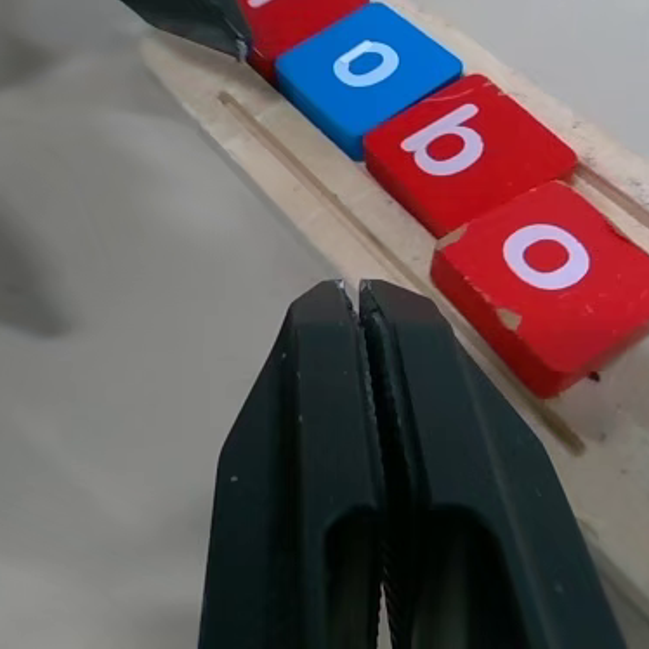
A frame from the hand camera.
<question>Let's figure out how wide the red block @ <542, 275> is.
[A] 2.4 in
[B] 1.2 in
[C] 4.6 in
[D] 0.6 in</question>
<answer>B</answer>
